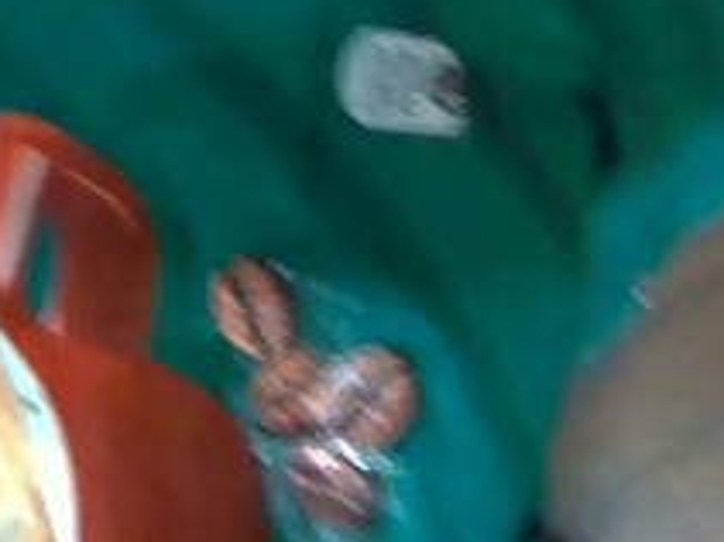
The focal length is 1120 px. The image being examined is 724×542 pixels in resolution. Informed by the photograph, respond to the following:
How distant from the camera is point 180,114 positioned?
112mm

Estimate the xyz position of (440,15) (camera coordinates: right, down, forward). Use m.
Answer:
(0.008, -0.026, 0.113)

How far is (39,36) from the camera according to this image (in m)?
0.114

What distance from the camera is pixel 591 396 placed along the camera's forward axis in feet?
0.641

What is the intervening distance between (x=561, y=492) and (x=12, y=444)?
4.30 inches

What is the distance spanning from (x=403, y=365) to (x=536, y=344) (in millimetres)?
17

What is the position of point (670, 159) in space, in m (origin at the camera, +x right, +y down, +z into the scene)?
(0.035, -0.013, 0.134)

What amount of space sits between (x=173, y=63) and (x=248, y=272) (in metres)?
0.023

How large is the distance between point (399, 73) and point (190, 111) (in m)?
0.021

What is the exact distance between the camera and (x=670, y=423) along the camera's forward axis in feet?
0.636

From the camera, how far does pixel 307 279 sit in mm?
115

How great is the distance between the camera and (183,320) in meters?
0.114

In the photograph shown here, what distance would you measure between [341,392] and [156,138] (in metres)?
0.032

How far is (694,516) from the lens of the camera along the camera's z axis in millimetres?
196

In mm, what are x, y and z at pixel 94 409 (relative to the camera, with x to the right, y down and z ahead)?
(-28, 14, 113)

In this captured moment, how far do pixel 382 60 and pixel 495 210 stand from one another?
0.065ft

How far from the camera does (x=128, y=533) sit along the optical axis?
115 mm

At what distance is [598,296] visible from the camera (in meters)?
0.137
